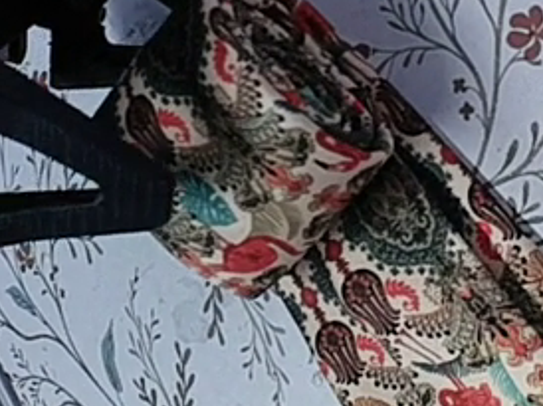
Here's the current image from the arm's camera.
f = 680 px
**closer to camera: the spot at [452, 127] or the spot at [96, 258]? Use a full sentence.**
In this photo, of the spot at [452, 127] and the spot at [96, 258], the one closer to the camera is the spot at [452, 127].

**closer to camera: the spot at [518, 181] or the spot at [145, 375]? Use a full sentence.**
In this photo, of the spot at [518, 181] and the spot at [145, 375], the one closer to the camera is the spot at [518, 181].

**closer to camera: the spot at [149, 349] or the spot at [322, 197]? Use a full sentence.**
In this photo, of the spot at [149, 349] and the spot at [322, 197], the one closer to the camera is the spot at [322, 197].

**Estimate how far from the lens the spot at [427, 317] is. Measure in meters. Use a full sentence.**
The spot at [427, 317] appears at a camera distance of 0.156 meters.

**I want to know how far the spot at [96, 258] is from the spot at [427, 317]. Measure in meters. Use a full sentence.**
The spot at [427, 317] lies at a distance from the spot at [96, 258] of about 0.151 meters.

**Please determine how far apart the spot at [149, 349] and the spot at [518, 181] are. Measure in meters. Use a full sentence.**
distance from the spot at [149, 349] to the spot at [518, 181] is roughly 0.148 meters

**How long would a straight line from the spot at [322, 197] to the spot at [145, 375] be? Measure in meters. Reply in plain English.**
Straight-line distance, the spot at [322, 197] to the spot at [145, 375]: 0.128 meters.

